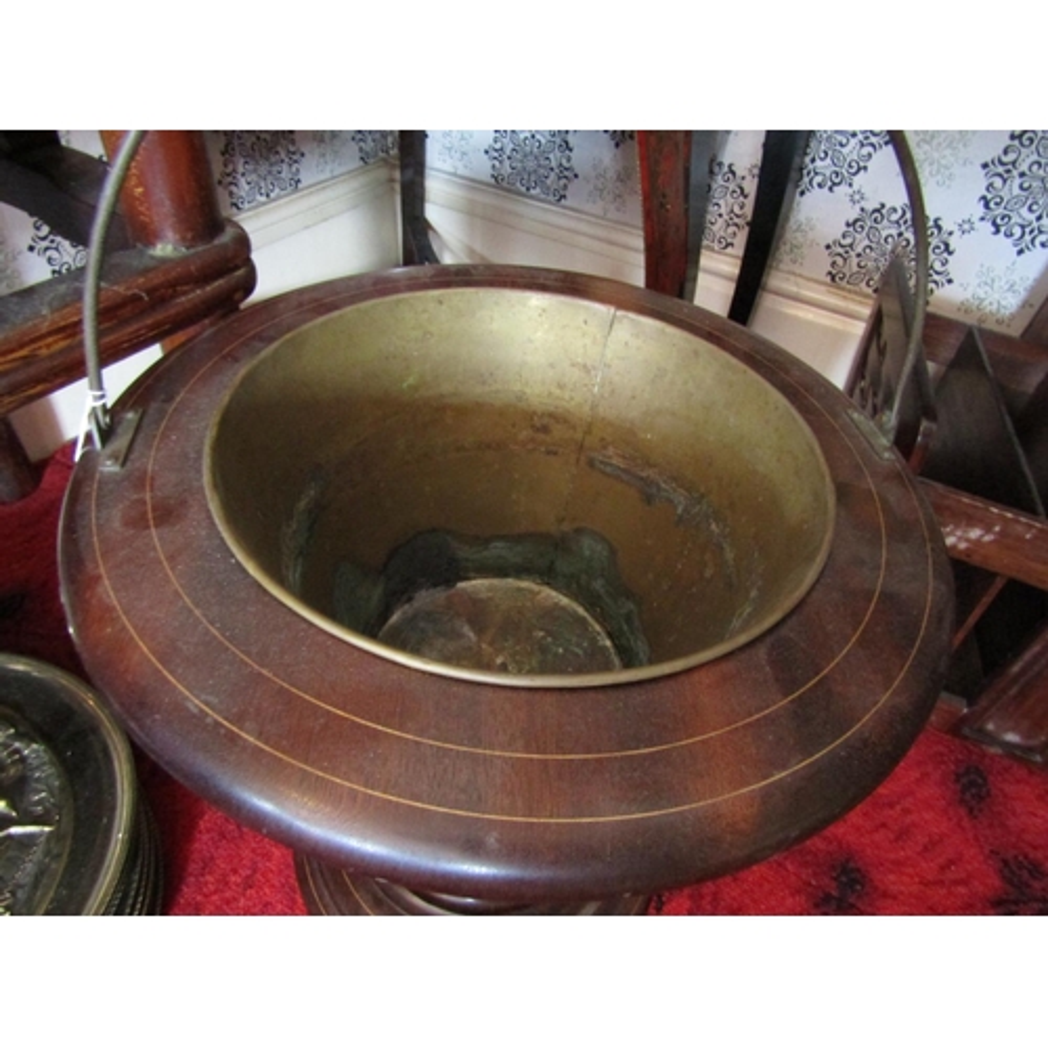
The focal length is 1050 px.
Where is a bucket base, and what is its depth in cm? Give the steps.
Position in the image: (413, 902)
Edge pixels: (300, 885), (640, 914)
Apparent size = √((640 - 300)² + (914 - 885)²) = 341 px
Physical size ≈ 19.0 cm
Distance from the camera = focal length · physical size / apparent size = 1050 · 19.0 / 341 = 58.5 cm
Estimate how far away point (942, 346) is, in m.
0.77
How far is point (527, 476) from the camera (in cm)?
59.4
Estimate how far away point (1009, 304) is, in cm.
80.0
